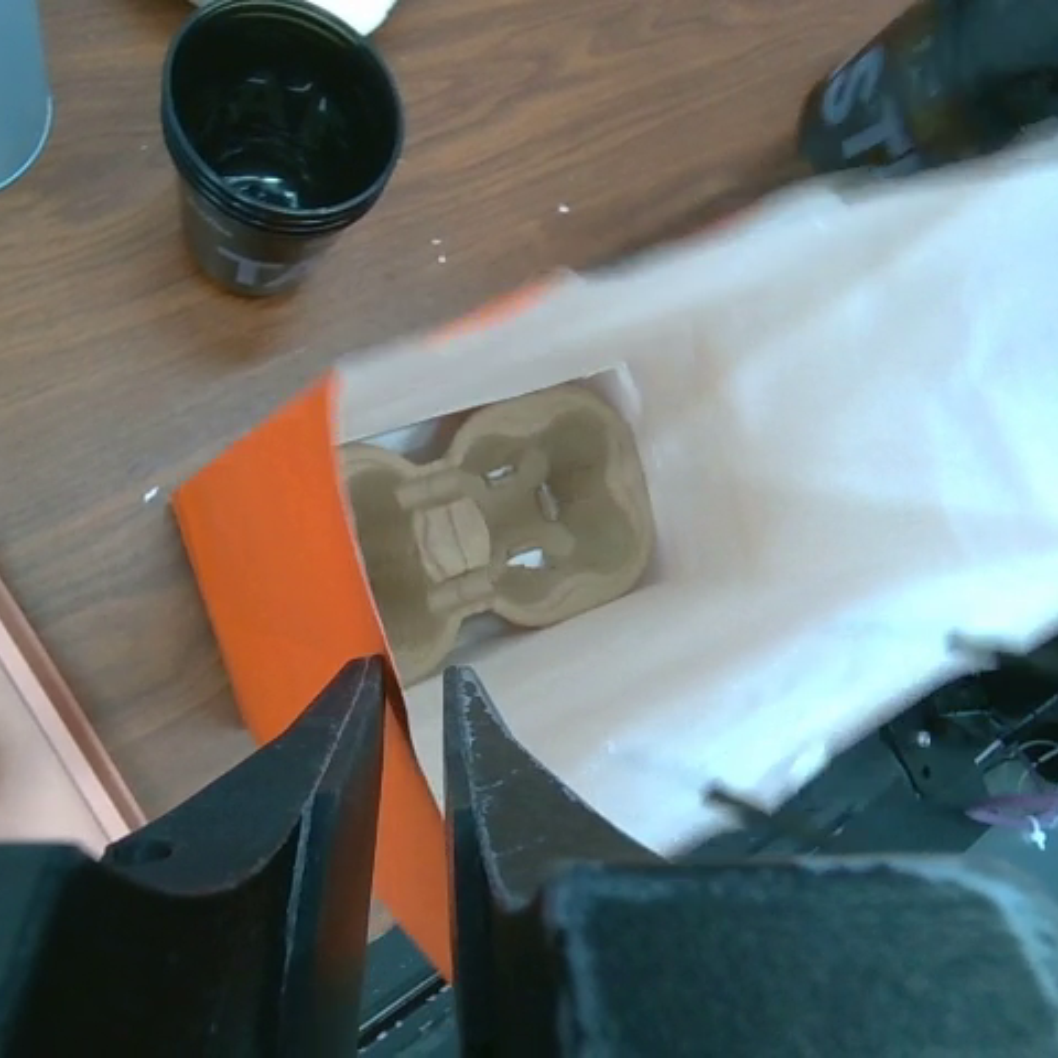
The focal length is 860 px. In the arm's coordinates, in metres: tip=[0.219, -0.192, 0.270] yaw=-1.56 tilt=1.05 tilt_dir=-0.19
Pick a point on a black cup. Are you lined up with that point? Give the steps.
Black cup: at (281, 104)
Where the gripper would land if lowered vertically: (268, 685)
Error right in the picture: about -0.004 m
Error up in the picture: about 0.246 m
Picture right, in the arm's axes = (cos(yaw), sin(yaw)) = (cos(-1.56), sin(-1.56)) = (0.011, -1.000)
Picture up, in the arm's axes = (-sin(yaw), cos(yaw)) = (1.000, 0.011)
Move = error right * picture right + error up * picture up = -0.004 * (0.011, -1.000) + 0.246 * (1.000, 0.011) = (0.246, 0.007) m
Goal = tip + move = (0.219, -0.192) + (0.246, 0.007) = (0.465, -0.185) m
Length of the move = sqrt(0.246^2 + 0.007^2) = 0.246 m
Lined up (within 0.02 m)? 0.246 >= 0.02, so no
